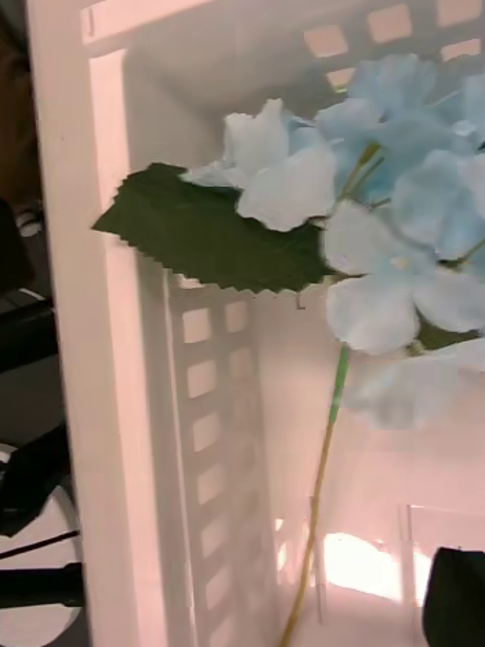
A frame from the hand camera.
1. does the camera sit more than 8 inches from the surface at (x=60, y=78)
yes
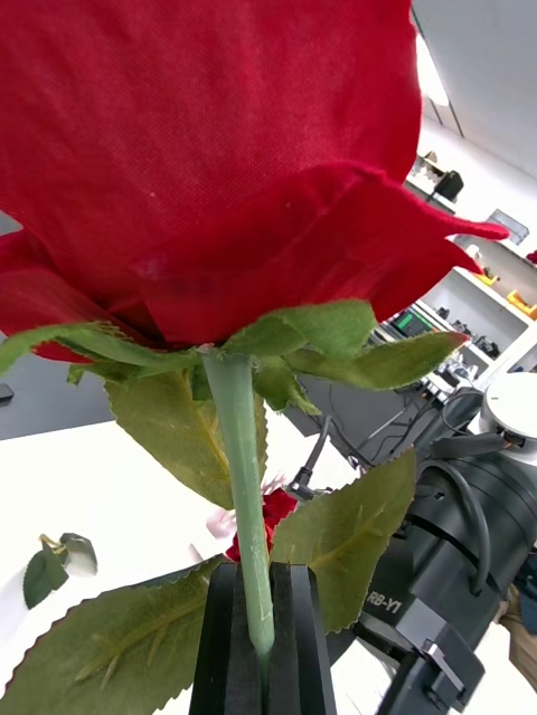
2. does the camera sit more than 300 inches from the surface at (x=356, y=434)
no
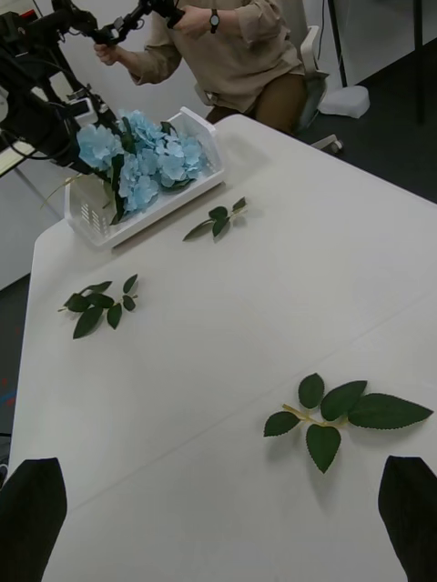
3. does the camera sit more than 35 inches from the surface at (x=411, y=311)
no
